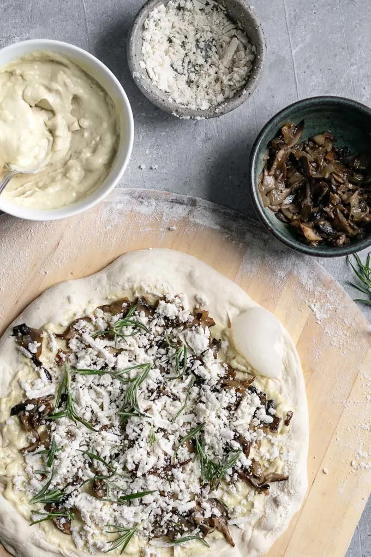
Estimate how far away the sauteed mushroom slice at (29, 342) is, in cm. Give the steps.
Opposite edges: (12, 332), (42, 364)
Actual size ≈ 4.0 cm
Size in the image = √((42 − 12)² + (364 − 332)²) = 44 px
Focal length ≈ 1040 px
Depth = focal length × actual size ÷ size in the image = 1040 × 4.0 ÷ 44 = 94.5 cm
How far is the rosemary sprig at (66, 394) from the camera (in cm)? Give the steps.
Opposite edges: (67, 364), (52, 419)
Actual size ≈ 5.0 cm
Size in the image = √((67 − 52)² + (419 − 364)²) = 57 px
Depth = focal length × actual size ÷ size in the image = 1040 × 5.0 ÷ 57 = 91.2 cm
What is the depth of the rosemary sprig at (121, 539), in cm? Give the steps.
Opposite edges: (105, 551), (137, 526)
Actual size ≈ 3.6 cm
Size in the image = √((137 − 105)² + (551 − 526)²) = 41 px
Depth = focal length × actual size ÷ size in the image = 1040 × 3.6 ÷ 41 = 91.3 cm
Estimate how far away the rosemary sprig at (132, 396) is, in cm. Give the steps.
Opposite edges: (150, 363), (122, 422)
Actual size ≈ 5.7 cm
Size in the image = √((150 − 122)² + (422 − 363)²) = 65 px
Depth = focal length × actual size ÷ size in the image = 1040 × 5.7 ÷ 65 = 91.2 cm
